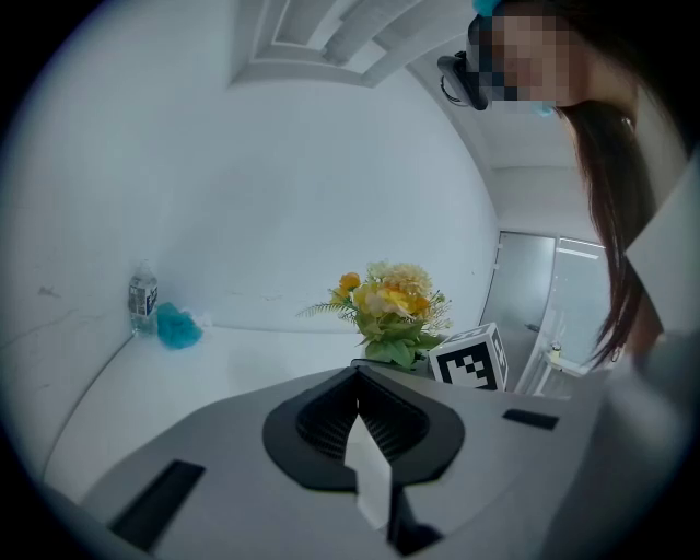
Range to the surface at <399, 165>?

~74 cm

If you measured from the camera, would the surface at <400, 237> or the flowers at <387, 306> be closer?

the flowers at <387, 306>

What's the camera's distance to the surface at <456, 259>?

~127 cm

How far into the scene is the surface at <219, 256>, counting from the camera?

~44 cm

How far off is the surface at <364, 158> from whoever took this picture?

~63 cm

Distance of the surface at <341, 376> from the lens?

~9 cm

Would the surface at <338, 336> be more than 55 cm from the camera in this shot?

yes

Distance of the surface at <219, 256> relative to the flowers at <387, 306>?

~53 cm

